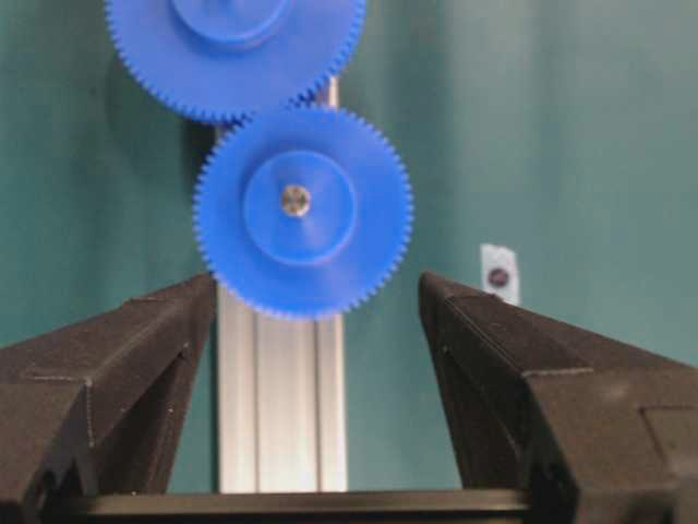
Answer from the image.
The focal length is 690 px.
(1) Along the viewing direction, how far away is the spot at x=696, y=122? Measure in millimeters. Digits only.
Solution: 365
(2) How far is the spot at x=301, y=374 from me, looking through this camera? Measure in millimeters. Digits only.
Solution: 350
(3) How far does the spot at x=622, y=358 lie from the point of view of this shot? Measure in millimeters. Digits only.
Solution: 97
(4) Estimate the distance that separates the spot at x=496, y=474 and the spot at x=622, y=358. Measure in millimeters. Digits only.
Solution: 35
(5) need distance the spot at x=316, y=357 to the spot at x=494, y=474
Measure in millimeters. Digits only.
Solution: 235
